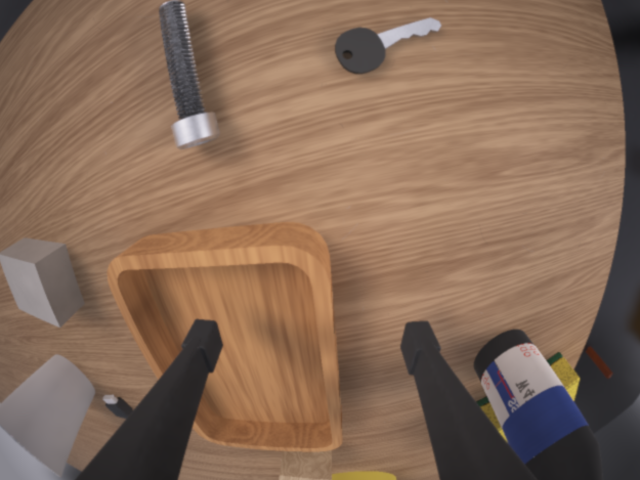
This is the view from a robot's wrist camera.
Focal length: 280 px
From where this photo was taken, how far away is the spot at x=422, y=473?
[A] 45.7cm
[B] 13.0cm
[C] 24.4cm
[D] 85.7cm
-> C
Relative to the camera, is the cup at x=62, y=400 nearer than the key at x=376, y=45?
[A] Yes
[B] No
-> B
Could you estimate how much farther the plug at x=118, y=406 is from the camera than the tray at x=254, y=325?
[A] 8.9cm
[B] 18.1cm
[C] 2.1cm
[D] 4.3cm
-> D
